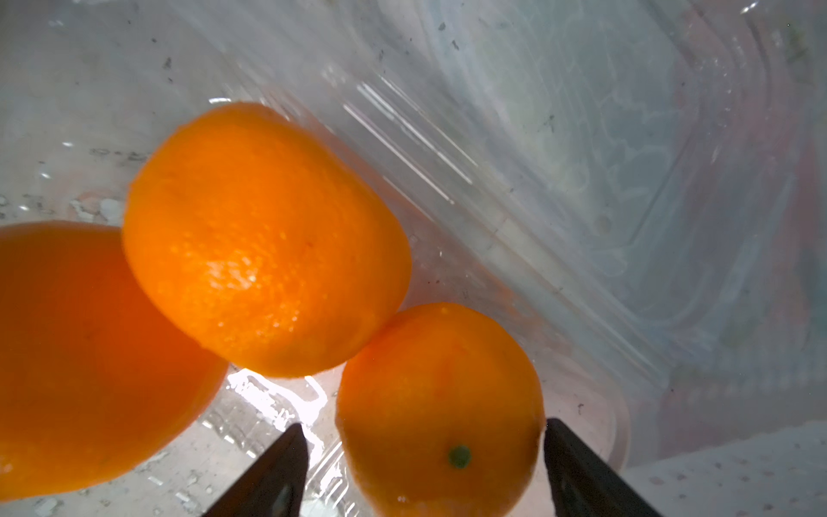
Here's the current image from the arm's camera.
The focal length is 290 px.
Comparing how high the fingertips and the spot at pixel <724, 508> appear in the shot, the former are higher.
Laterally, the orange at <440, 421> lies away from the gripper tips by 0.7 cm right.
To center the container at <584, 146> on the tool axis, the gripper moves 8.1 cm right and 7.3 cm up.
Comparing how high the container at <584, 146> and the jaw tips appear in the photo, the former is higher.
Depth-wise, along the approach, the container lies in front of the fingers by 9.1 cm.
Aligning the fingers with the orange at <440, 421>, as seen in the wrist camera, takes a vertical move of 1.3 cm up.
